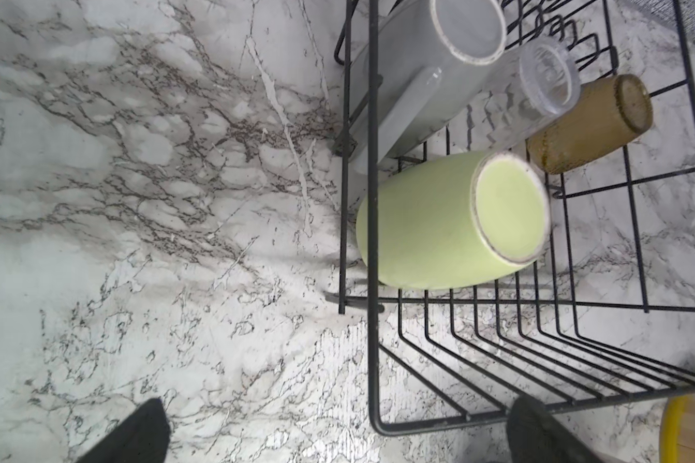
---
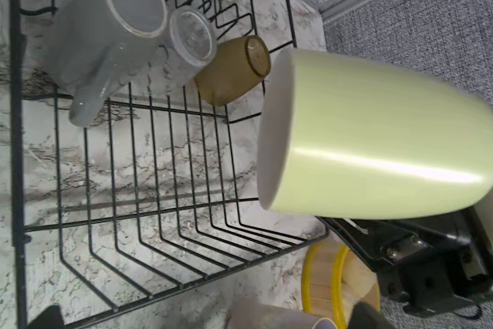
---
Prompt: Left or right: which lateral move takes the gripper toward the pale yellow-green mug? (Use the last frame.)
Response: right

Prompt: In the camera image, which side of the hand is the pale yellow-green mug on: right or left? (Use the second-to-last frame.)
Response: right

